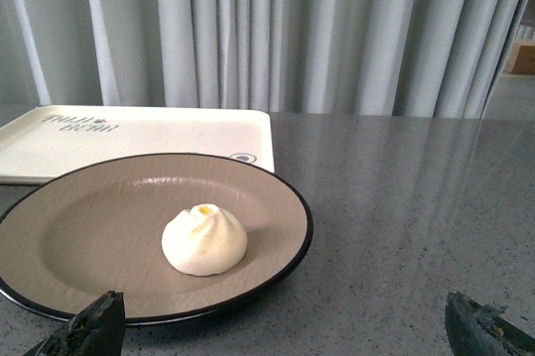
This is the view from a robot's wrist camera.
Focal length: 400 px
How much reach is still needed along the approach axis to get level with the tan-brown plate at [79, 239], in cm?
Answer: 17.3 centimetres.
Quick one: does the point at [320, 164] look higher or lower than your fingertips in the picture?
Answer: Higher.
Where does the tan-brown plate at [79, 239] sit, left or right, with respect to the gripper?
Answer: Left.
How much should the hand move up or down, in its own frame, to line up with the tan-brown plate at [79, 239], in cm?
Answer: Down: 9.6 centimetres.
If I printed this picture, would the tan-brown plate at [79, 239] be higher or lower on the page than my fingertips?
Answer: Higher.
